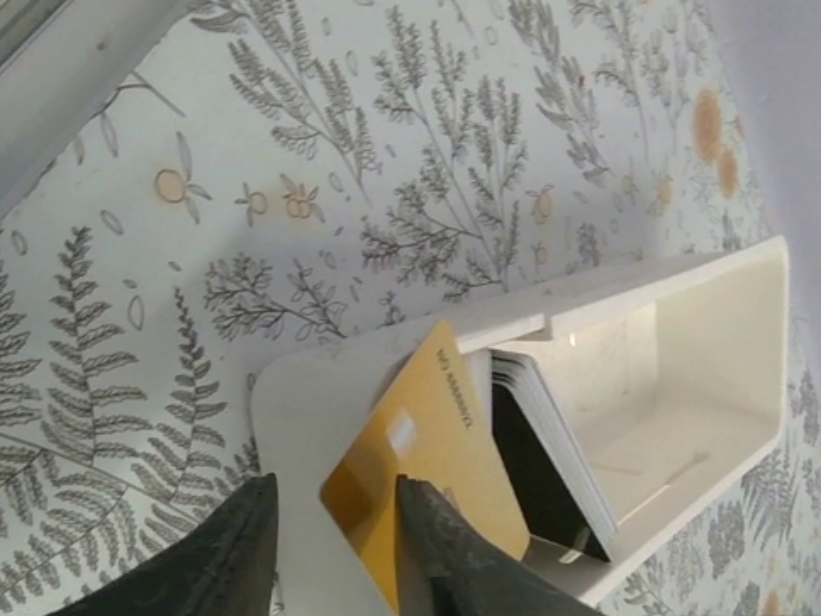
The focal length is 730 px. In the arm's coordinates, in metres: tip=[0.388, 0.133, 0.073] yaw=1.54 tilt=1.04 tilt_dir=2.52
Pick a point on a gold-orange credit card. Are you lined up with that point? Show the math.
Gold-orange credit card: at (423, 438)
Going straight down, the gripper lands at: (338, 496)
Gap right in the image ≈ 0.025 m
Gap up in the image ≈ 0.010 m
Image right, in the arm's axes = (cos(yaw), sin(yaw)) = (cos(1.54), sin(1.54)) = (0.031, 1.000)
Image up, in the arm's axes = (-sin(yaw), cos(yaw)) = (-1.000, 0.031)
Move = gap right * image right + gap up * image up = 0.025 * (0.031, 1.000) + 0.010 * (-1.000, 0.031) = (-0.009, 0.025) m
Goal = tip + move = (0.388, 0.133) + (-0.009, 0.025) = (0.379, 0.158) m
Length of the move = sqrt((-0.009)^2 + 0.025^2) = 0.027 m
Lined up (within 0.02 m)? 0.027 >= 0.02, so no
